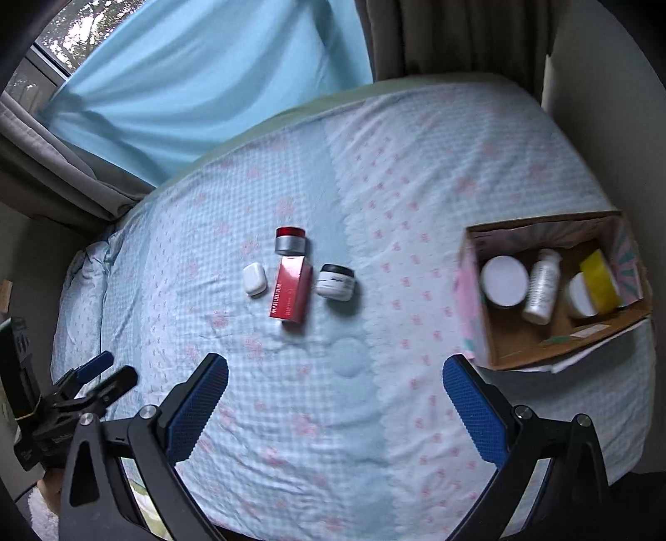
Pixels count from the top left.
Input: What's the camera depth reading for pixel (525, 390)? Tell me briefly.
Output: Pixel (525, 390) lies at roughly 26.9 centimeters from the camera.
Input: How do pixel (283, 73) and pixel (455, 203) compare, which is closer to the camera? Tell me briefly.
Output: Of pixel (283, 73) and pixel (455, 203), the camera is closer to pixel (455, 203).
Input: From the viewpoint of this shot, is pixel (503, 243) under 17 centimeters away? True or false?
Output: false
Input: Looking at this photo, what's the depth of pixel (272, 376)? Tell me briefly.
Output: Pixel (272, 376) appears at a camera distance of 40.4 centimeters.
